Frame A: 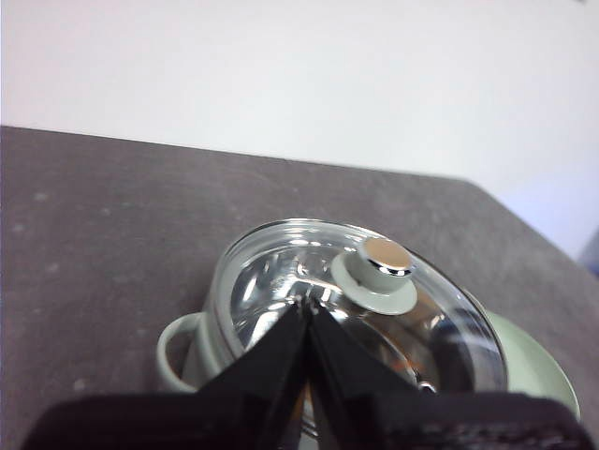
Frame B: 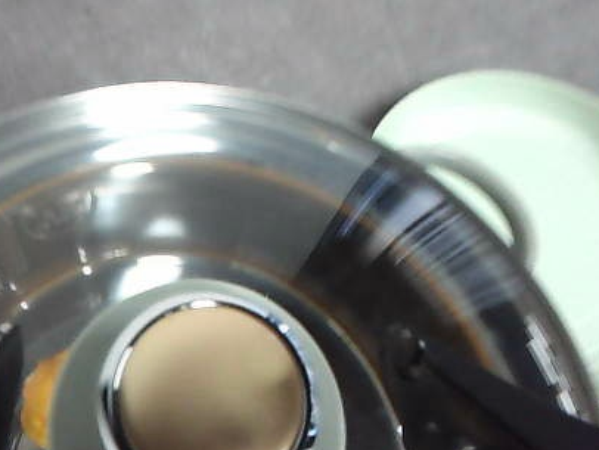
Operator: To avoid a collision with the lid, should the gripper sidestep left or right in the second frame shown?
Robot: Right.
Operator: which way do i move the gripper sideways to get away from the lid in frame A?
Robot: Left.
